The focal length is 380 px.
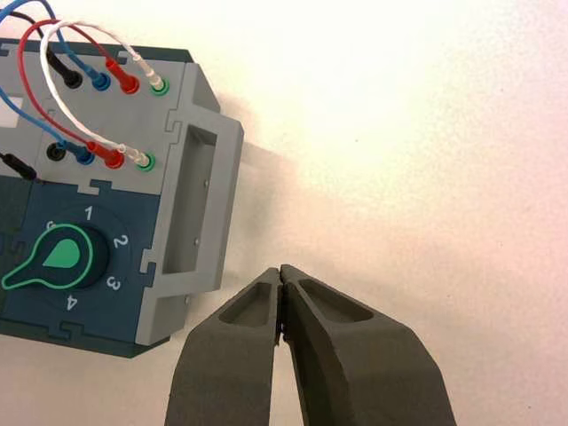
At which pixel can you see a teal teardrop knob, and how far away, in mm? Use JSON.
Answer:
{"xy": [64, 257], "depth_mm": 228}

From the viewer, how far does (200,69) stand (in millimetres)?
268

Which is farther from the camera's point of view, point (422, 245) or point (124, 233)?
point (422, 245)

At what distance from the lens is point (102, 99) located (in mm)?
265

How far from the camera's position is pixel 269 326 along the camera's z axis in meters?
0.089

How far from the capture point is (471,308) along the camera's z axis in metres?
0.307

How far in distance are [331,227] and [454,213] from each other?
0.101 meters

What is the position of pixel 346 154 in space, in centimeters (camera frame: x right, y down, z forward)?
(5.4, -5.1, 33.2)

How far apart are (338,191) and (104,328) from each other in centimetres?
20.9

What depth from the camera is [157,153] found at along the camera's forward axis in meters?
0.256

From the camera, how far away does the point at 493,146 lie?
12.73 inches

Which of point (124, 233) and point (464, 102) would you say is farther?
point (464, 102)

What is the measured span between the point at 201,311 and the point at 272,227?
0.095 m

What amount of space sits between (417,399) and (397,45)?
0.336 metres

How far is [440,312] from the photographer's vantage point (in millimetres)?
308

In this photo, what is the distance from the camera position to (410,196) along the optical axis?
32.3cm

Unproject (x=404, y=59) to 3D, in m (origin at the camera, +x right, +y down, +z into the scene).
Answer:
(0.106, -0.137, 0.340)
